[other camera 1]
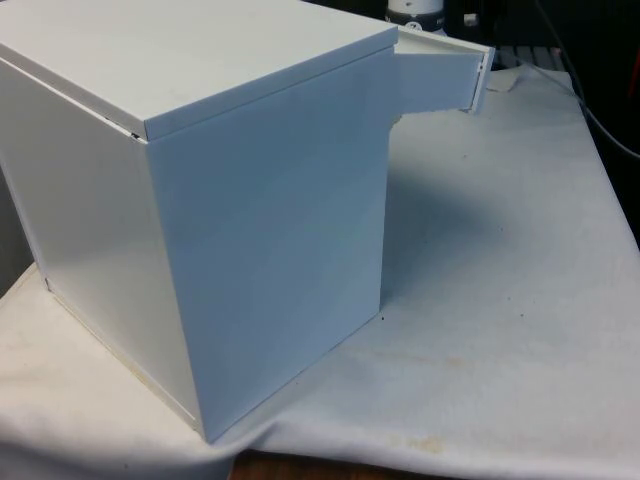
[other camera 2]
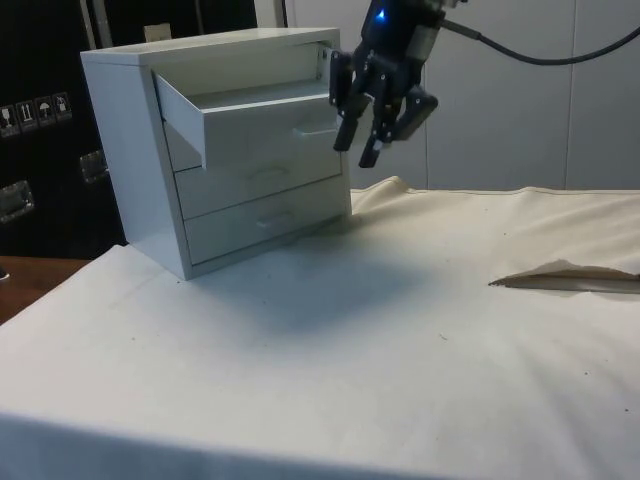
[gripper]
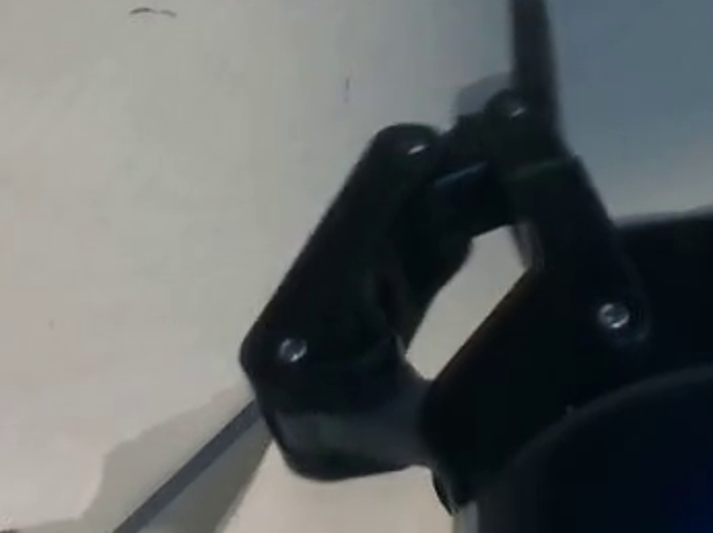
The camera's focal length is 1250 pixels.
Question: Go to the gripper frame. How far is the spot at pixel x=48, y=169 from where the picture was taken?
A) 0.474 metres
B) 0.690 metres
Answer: A) 0.474 metres

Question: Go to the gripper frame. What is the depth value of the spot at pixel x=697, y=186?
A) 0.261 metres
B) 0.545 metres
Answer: B) 0.545 metres

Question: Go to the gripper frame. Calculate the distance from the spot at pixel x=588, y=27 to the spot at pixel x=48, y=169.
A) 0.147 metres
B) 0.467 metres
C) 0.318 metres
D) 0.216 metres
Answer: D) 0.216 metres

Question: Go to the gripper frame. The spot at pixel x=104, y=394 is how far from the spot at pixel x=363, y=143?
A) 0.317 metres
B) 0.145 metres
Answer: B) 0.145 metres

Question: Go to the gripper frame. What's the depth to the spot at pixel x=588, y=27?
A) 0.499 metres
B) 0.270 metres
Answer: A) 0.499 metres

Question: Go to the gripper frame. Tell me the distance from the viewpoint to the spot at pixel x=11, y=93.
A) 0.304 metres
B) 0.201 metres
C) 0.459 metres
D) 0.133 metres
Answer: C) 0.459 metres

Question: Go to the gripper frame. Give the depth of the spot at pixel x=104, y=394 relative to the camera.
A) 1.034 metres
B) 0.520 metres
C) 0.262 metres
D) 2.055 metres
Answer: B) 0.520 metres

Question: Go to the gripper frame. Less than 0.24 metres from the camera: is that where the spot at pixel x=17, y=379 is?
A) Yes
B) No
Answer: B) No

